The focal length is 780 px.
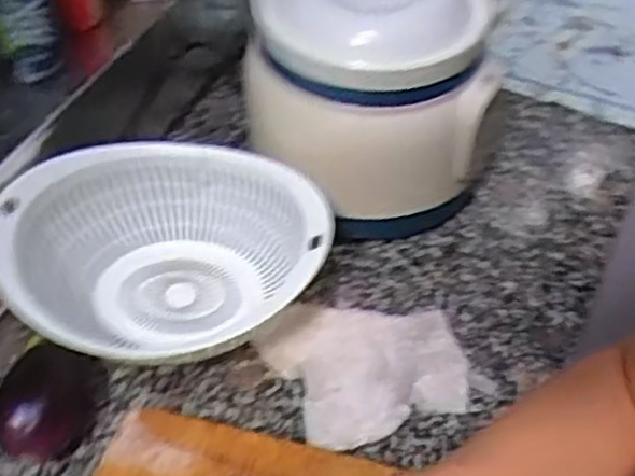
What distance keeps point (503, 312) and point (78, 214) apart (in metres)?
0.40

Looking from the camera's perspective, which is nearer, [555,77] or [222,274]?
[222,274]

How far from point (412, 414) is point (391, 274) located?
15.7 cm

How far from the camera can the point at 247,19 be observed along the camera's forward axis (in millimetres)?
955

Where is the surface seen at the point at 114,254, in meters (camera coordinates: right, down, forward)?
(-0.190, 0.017, 0.746)

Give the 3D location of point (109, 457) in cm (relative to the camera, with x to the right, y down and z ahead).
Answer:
(-16.0, 17.0, 59.8)

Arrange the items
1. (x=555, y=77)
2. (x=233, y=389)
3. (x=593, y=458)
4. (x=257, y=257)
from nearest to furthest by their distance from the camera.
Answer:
1. (x=593, y=458)
2. (x=233, y=389)
3. (x=257, y=257)
4. (x=555, y=77)

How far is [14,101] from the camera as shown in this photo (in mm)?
722

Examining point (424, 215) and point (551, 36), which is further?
point (551, 36)

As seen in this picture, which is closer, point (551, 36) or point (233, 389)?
point (233, 389)

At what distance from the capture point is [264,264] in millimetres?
721

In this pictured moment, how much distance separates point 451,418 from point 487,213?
24.6 cm

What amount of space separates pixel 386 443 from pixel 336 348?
0.309 feet

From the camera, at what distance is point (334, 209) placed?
70.7cm

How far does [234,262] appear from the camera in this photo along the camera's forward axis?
73.9 cm

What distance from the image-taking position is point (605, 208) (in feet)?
2.61

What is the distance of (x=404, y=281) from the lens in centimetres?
73.7

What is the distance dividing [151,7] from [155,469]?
46.2 centimetres

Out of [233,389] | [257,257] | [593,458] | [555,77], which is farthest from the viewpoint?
[555,77]

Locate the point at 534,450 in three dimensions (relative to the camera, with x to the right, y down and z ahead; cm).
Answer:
(11.0, 10.8, 38.1)

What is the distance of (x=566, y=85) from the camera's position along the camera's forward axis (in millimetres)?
948

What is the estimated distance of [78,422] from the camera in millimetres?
629

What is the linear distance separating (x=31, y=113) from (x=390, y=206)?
337mm
